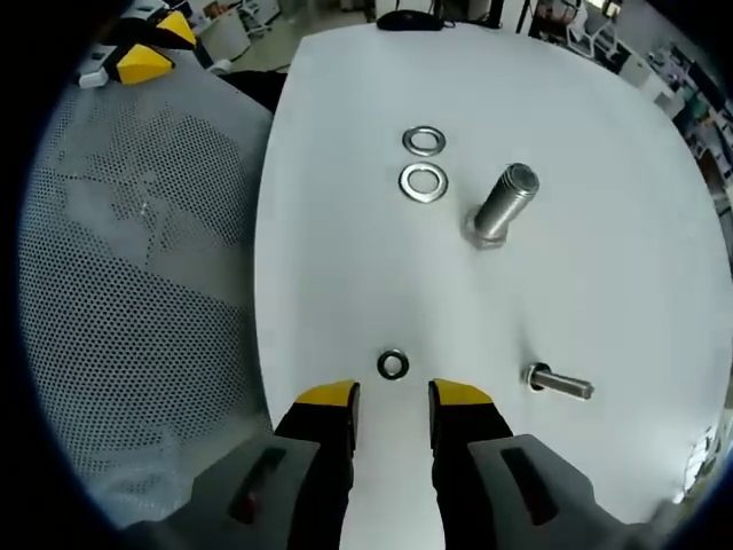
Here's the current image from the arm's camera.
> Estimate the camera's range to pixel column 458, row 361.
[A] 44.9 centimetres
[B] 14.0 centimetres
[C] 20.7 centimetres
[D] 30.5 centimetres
B
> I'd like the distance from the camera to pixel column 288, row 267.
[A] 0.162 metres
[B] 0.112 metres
A
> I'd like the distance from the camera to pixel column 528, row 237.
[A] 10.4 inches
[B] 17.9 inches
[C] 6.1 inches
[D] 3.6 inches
C
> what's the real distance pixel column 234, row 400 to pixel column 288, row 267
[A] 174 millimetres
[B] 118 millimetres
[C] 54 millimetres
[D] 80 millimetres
B
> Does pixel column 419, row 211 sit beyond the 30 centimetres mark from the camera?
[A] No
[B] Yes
A
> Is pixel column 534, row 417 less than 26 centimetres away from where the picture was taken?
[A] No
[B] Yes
B
